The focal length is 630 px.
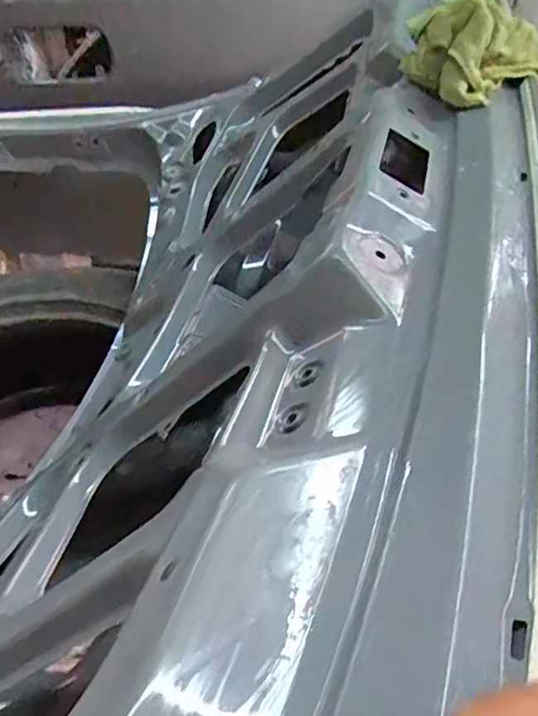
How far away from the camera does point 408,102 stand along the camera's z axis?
609mm

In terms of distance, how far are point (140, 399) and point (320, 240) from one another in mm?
199

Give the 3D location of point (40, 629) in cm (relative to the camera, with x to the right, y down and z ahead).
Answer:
(-11.8, 14.1, 32.2)

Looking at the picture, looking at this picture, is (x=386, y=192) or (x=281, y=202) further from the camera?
(x=281, y=202)

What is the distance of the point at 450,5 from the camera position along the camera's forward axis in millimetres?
627

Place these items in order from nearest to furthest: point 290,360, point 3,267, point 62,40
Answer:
point 290,360 → point 62,40 → point 3,267

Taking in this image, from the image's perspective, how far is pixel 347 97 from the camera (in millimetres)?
797

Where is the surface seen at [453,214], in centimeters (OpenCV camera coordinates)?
(13.8, -10.7, 47.3)

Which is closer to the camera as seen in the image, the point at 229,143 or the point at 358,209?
the point at 358,209

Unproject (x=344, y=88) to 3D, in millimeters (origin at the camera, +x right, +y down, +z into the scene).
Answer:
(94, -333, 797)

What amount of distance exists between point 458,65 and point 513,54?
5.8 cm

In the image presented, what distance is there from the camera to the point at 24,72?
2118 millimetres

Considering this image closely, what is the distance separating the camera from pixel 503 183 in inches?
18.76

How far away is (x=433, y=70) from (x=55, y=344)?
71.1cm

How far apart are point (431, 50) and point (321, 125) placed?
238 millimetres

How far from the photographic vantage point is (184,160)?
42.09 inches

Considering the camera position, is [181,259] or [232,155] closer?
[181,259]

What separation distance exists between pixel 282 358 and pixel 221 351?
0.291ft

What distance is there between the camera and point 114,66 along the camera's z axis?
204.1 cm

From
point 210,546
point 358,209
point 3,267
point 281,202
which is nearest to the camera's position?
point 210,546

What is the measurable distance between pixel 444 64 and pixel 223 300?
0.319 metres

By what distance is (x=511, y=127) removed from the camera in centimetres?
54.0

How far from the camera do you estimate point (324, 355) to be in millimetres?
380
